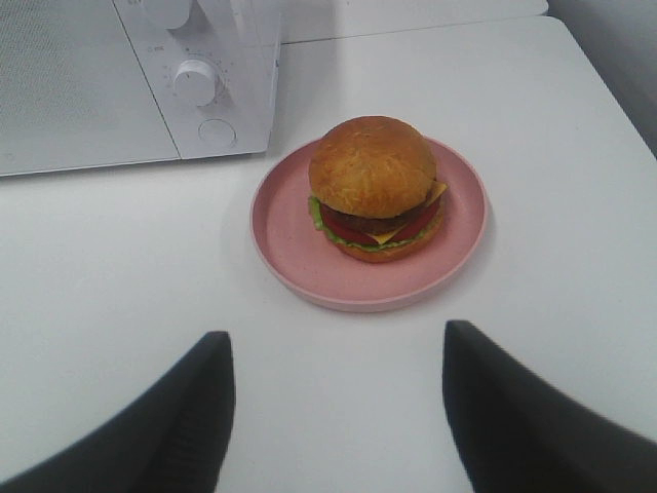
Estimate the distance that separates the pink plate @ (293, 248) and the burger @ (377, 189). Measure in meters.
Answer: roughly 0.116 m
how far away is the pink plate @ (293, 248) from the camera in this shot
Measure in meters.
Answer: roughly 0.459 m
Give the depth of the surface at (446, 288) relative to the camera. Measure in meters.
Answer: roughly 0.421 m
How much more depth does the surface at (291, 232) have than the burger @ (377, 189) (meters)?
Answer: roughly 0.094 m
